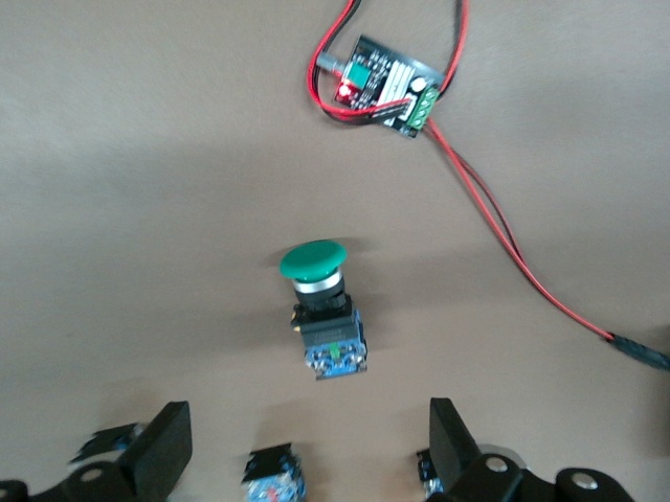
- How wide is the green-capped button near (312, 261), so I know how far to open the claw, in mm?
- Around 38 mm
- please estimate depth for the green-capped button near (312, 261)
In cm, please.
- Around 23 cm
